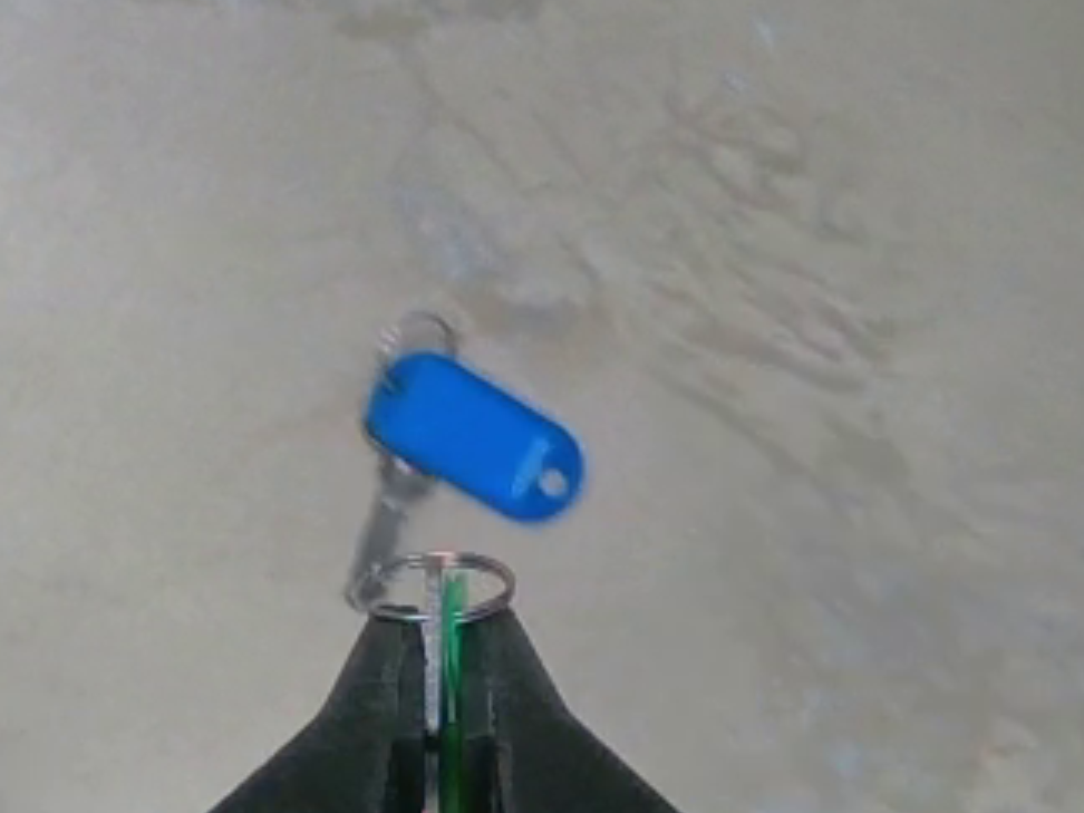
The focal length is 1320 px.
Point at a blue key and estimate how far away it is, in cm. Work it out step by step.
Location: (439, 416)
Opposite edges: (378, 380), (574, 498)
Apparent span = sqrt((574 - 378)^2 + (498 - 380)^2) = 229 px
Real span ≈ 4.8 cm
Depth = focal length * real span / apparent span = 1320 * 4.8 / 229 = 27.7 cm
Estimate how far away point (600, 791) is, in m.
0.091
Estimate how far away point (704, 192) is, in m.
0.283
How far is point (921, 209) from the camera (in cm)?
28.9
